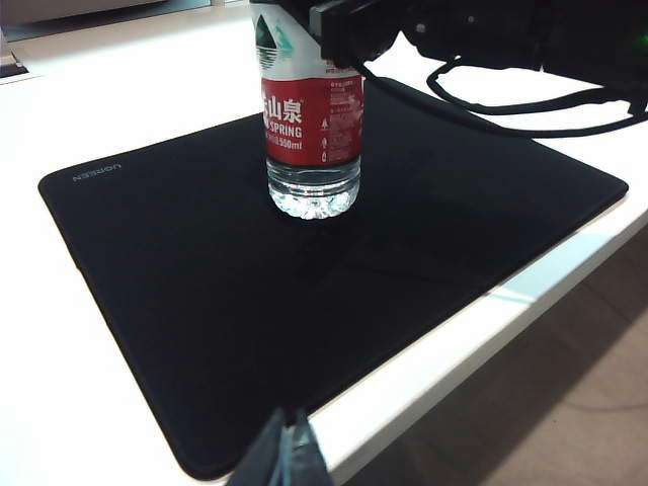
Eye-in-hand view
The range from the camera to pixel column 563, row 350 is 1039 mm.
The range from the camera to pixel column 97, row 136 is 413 mm.
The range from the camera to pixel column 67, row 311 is 258 mm.
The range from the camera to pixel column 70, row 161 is 381 mm.
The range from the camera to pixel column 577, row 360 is 1017 mm.
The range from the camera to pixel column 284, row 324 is 249 mm.
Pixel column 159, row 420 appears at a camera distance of 208 mm.
